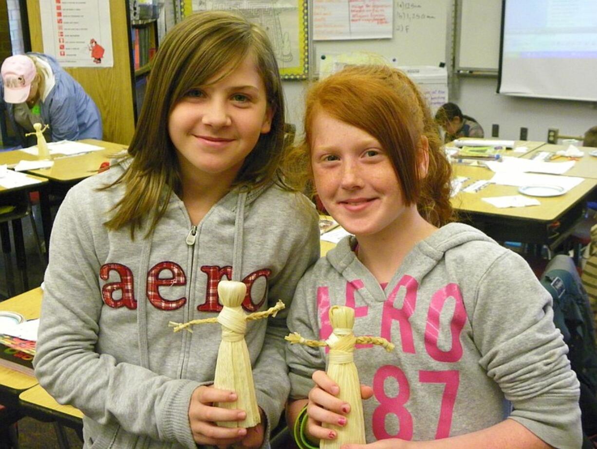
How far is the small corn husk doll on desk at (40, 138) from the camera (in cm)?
397.5
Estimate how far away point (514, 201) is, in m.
2.973
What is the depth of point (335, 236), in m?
2.492
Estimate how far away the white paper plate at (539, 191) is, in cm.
310.0
